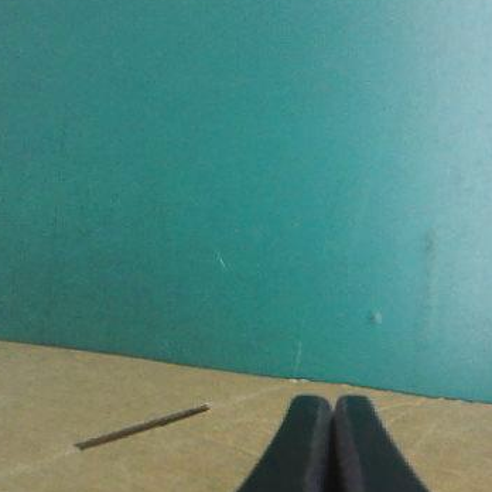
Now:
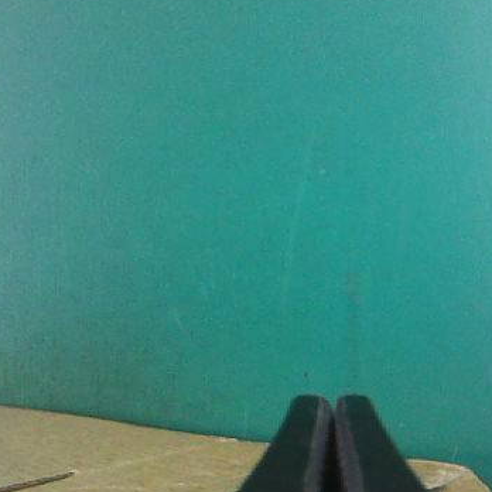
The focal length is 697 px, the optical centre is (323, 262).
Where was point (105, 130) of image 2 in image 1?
[138, 74]
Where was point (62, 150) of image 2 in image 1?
[77, 88]
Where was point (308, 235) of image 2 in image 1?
[381, 195]
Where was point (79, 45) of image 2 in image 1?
out of view
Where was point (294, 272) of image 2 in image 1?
[363, 227]
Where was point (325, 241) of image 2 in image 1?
[400, 201]
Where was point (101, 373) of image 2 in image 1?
[115, 314]
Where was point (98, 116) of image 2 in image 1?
[129, 59]
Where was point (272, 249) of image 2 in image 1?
[339, 205]
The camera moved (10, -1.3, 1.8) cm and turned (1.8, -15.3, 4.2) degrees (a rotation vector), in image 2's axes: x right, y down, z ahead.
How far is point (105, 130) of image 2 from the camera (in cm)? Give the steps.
Match in image 1: (138, 74)
Lens distortion: small
Without the rotation = (138, 74) rotated by (-1.8, 15.3, -4.2) degrees = (317, 110)
Shift in x = 317 - 105 = 212 px
Pixels from centre = 317 - 323 = -6 px
Depth = (focal length * move right - pixels from centre * move ahead) / shift = (697 * 10 - (-6) * 1.8) / 212 = (6970 - (-10.8)) / 212 = 6980.8 / 212 = 32.9 cm
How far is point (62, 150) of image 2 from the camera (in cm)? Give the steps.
Match in image 1: (77, 88)
Lens distortion: small
Without the rotation = (77, 88) rotated by (-1.8, 15.3, -4.2) degrees = (263, 131)
Shift in x = 263 - 62 = 201 px
Pixels from centre = 263 - 323 = -60 px
Depth = (focal length * move right - pixels from centre * move ahead) / shift = (697 * 10 - (-60) * 1.8) / 201 = (6970 - (-108)) / 201 = 7078 / 201 = 35.2 cm
